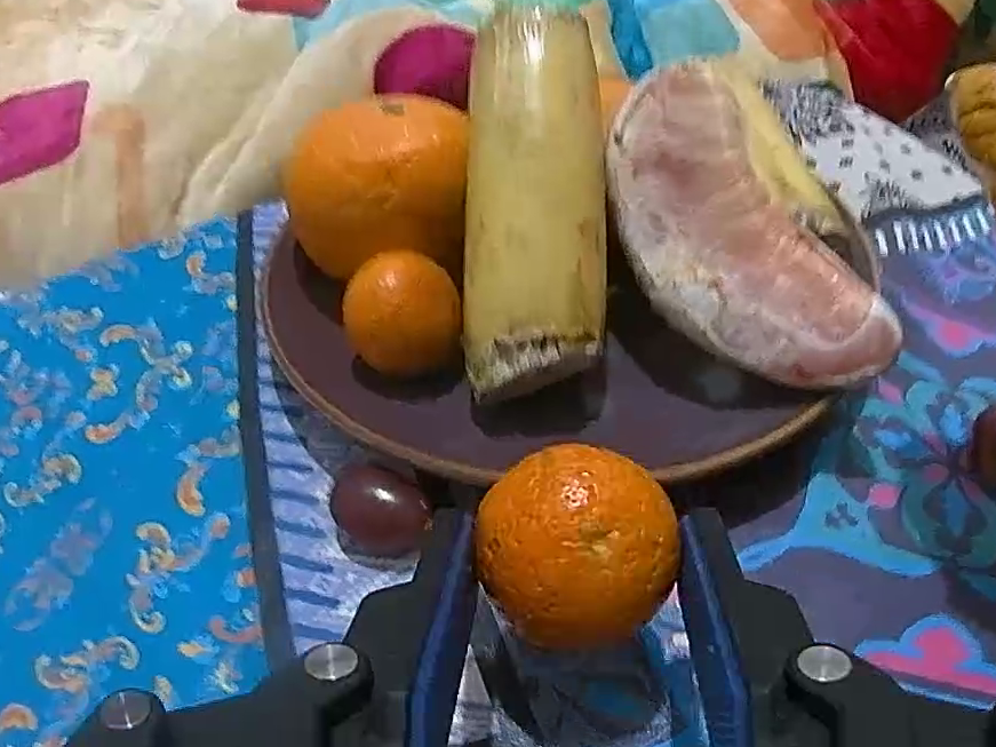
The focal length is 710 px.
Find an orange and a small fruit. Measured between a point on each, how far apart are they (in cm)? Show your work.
Orange: pixel (575, 531), depth ~ 10.8 cm
Small fruit: pixel (404, 324), depth ~ 17.3 cm
Gap across the image ~ 5.6 cm
Depth gap = 17.3 - 10.8 = 6.5 cm
Distance = sqrt(gap across the image**2 + depth gap**2) = sqrt(5.6**2 + 6.5**2) = 8.6 cm
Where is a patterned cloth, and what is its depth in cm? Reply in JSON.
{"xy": [111, 92], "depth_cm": 38.8}
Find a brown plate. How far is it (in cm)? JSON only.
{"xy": [658, 402], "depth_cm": 18.6}
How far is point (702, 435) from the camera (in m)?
0.168
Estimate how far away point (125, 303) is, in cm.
21.6
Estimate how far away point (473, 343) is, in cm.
16.8
